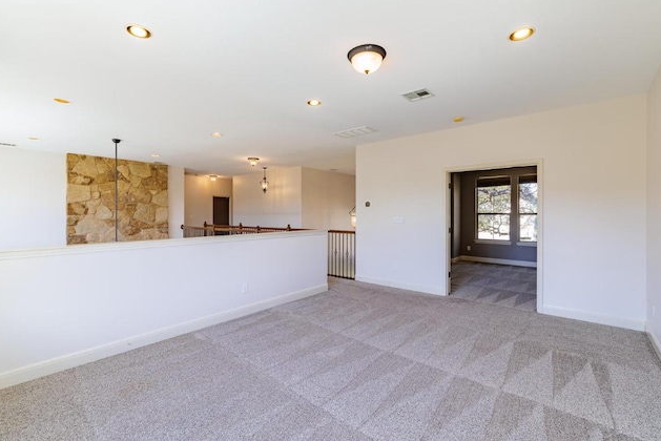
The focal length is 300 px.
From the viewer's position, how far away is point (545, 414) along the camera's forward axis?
6.65ft

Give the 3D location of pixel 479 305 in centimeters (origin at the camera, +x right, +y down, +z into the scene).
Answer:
(223, 127, 444)

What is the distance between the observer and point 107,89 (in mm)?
3250

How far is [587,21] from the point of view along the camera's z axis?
2129 mm

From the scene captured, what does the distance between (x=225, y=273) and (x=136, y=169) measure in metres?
5.56

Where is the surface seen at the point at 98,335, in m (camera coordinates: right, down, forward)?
(-2.19, 1.09, 2.79)

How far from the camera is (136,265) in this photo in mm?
3019

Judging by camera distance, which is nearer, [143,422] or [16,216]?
[143,422]

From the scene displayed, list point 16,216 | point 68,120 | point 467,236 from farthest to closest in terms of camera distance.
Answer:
point 467,236, point 16,216, point 68,120

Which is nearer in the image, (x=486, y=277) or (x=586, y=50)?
(x=586, y=50)

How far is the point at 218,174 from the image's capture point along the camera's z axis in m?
10.3

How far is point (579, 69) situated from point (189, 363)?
181 inches

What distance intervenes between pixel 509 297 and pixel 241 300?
4.19 meters

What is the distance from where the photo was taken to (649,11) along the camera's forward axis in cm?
202

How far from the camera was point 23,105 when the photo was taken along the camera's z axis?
12.1 ft

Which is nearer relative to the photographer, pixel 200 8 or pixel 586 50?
pixel 200 8

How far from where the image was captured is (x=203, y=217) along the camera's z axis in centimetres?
1074

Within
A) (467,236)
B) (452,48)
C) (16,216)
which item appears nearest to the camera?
(452,48)

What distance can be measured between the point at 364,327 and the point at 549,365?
1.81 metres

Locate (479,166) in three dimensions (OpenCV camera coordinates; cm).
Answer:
(228, -83, 455)

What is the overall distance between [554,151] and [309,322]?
3936 millimetres

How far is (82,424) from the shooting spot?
1926 millimetres

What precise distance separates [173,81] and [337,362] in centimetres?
324
